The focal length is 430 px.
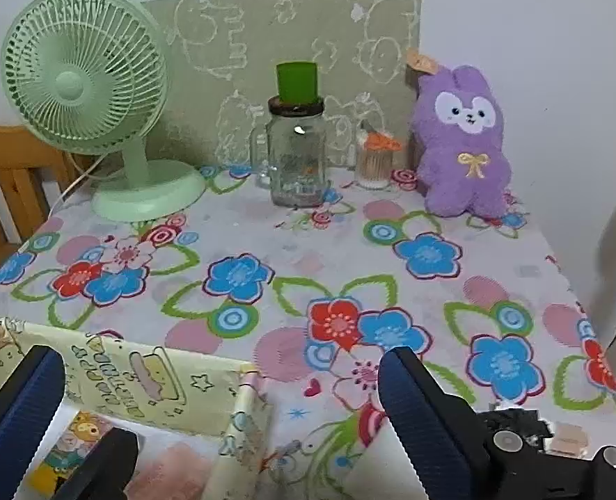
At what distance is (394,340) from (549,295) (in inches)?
8.02

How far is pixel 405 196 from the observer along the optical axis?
61.1cm

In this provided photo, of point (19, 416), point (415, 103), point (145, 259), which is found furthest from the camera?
point (415, 103)

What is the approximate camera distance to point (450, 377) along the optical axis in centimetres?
35.0

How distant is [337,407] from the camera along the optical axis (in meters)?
0.327

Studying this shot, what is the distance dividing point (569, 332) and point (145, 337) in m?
0.432

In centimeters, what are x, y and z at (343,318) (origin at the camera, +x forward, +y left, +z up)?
(41.0, -3.5, -6.6)

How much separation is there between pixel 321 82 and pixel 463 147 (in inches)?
9.34

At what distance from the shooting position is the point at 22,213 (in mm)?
746

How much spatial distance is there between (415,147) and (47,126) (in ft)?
1.722

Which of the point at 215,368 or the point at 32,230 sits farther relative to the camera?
the point at 32,230

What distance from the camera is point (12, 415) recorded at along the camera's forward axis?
0.073m

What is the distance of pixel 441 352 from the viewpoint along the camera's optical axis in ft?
1.226

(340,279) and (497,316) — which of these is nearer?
(497,316)

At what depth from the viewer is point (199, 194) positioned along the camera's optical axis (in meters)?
0.616

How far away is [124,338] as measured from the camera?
38.1cm

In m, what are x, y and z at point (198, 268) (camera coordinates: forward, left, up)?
(0.473, 0.123, -0.022)

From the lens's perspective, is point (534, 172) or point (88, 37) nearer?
point (88, 37)

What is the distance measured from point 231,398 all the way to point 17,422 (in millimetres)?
185

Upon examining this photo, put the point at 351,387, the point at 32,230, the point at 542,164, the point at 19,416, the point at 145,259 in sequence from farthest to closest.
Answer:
the point at 32,230 > the point at 542,164 > the point at 145,259 > the point at 351,387 > the point at 19,416

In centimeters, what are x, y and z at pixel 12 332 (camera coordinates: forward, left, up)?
(25.3, 21.1, -6.4)

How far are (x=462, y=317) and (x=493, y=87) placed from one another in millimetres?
403

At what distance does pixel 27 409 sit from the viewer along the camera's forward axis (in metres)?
0.080
